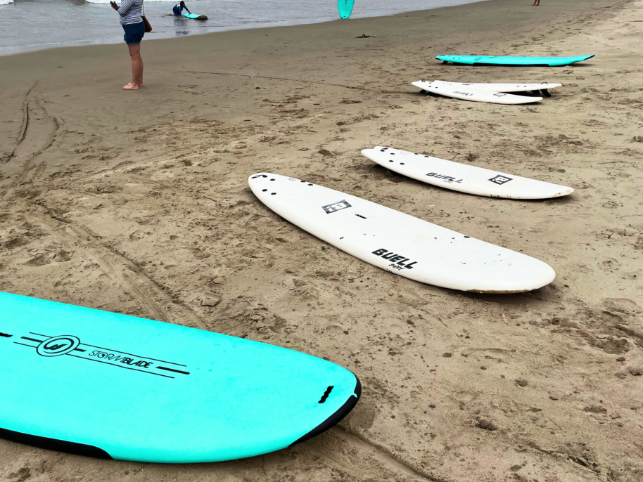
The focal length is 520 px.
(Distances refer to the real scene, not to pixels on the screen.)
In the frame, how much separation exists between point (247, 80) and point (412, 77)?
2162 millimetres

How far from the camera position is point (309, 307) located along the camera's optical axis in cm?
236

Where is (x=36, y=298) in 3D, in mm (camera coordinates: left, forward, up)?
(1260, 2345, -255)

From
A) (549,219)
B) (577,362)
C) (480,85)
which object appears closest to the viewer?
(577,362)

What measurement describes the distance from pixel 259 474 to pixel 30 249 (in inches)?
77.0

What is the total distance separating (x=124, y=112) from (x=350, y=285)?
375 cm

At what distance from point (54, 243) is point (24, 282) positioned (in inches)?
14.5

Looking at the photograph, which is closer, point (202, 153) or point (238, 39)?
point (202, 153)

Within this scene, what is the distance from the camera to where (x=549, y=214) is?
3.06 metres

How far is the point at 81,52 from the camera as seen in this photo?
823cm

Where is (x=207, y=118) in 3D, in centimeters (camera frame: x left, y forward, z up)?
(112, 508, 121)

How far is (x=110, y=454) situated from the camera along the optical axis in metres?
1.62

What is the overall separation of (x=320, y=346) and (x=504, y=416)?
2.43 ft

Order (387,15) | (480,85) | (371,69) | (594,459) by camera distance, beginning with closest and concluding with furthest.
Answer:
(594,459) → (480,85) → (371,69) → (387,15)

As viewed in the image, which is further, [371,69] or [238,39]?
[238,39]

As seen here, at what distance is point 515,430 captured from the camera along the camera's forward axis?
170 centimetres

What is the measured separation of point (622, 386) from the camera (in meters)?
1.84

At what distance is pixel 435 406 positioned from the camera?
5.89 ft

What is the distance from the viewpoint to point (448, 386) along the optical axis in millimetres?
1881

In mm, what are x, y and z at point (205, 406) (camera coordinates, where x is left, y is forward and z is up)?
(385, 1764, -552)

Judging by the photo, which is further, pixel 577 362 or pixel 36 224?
pixel 36 224

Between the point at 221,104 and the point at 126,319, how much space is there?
382 cm

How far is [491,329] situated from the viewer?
2.16 metres
